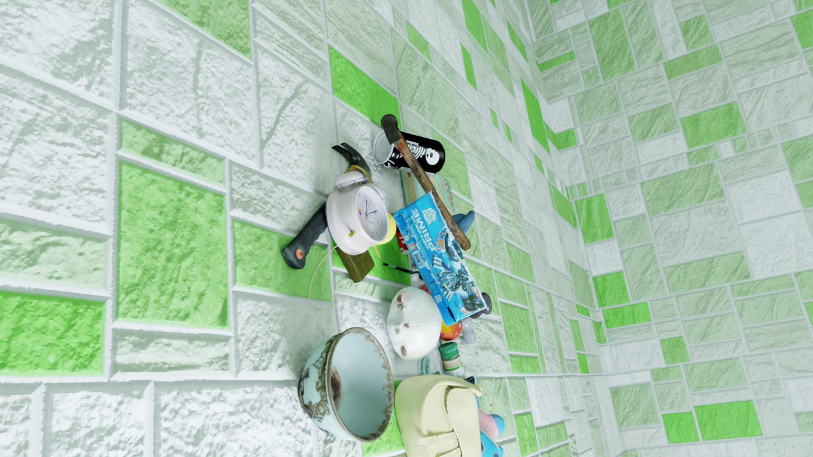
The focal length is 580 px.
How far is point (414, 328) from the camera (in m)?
1.058
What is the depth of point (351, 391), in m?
0.790
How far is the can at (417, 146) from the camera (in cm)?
124.2
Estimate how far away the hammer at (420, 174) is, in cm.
116.9
